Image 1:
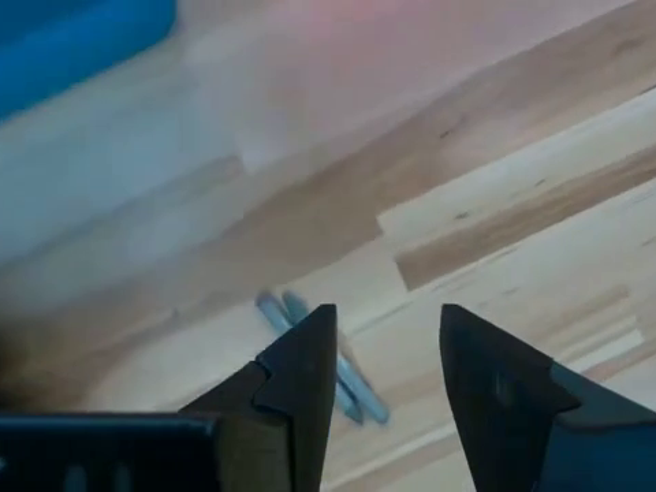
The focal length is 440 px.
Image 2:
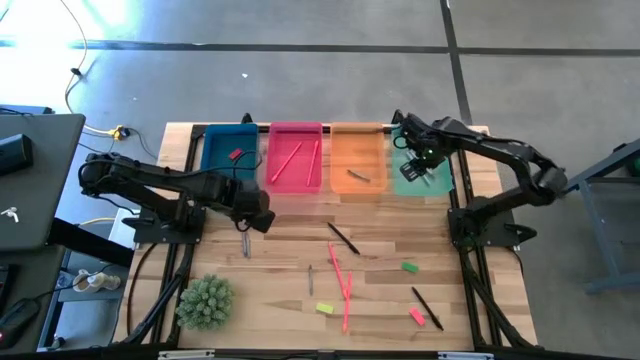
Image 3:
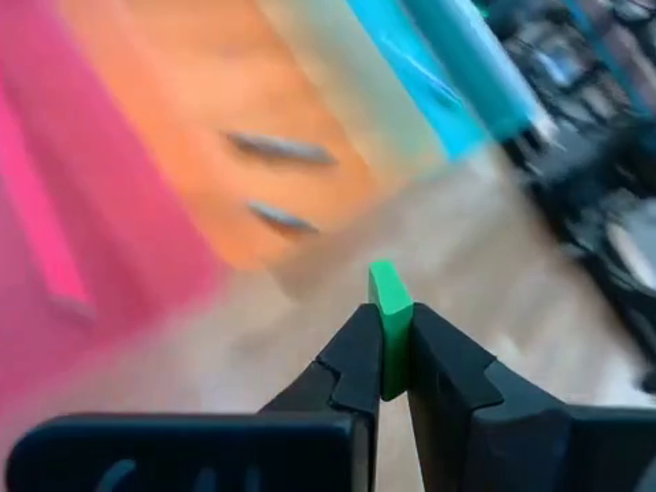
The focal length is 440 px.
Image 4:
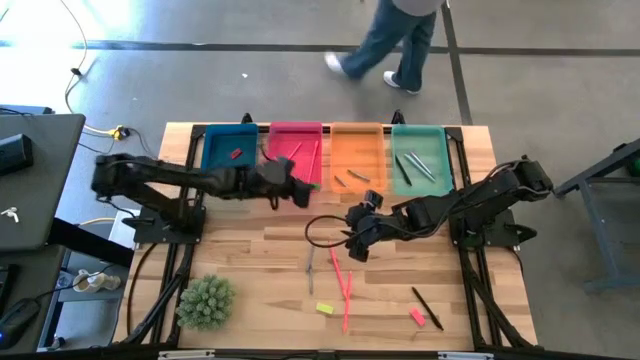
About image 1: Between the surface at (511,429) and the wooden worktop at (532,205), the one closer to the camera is the surface at (511,429).
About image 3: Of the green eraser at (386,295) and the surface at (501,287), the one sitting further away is the surface at (501,287).
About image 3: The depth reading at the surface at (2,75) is 255 mm.
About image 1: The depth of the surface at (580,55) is 210 mm.
